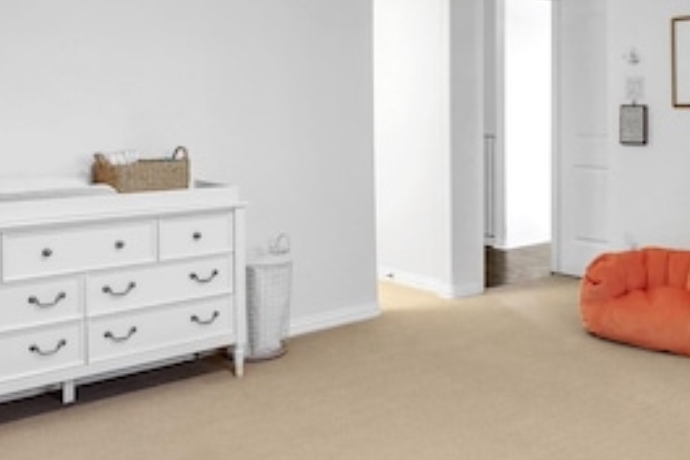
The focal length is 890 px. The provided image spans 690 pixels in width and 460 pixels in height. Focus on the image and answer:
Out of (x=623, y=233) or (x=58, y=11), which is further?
(x=623, y=233)

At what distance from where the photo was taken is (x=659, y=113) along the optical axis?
464cm

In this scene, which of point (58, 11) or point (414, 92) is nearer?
point (58, 11)

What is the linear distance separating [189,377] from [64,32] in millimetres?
1566

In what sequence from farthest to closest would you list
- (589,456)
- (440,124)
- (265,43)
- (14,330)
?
(440,124) > (265,43) > (14,330) > (589,456)

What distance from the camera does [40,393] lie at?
4066 mm

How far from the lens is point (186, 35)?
4.28 metres

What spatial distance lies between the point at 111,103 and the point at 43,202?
749mm

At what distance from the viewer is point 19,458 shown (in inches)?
133

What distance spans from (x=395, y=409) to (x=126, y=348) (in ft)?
3.54

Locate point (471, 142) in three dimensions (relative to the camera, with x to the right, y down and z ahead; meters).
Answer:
(0.77, -0.53, 5.36)

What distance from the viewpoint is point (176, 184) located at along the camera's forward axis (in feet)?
13.1

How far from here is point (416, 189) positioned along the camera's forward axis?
5750mm

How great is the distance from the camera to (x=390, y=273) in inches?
241

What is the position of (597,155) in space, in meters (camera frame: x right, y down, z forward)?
(1.67, -0.48, 5.71)

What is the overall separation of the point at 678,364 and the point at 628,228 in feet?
3.96

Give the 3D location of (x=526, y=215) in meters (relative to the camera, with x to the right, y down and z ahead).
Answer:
(1.49, -0.11, 7.21)

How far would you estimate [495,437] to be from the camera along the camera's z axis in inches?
126

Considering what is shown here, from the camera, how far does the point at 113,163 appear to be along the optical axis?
3.90 m

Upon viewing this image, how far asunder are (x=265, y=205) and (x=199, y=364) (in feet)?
2.67

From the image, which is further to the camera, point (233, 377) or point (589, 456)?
point (233, 377)

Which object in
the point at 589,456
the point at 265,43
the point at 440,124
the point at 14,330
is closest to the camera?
the point at 589,456

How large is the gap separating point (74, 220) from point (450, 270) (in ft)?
8.02
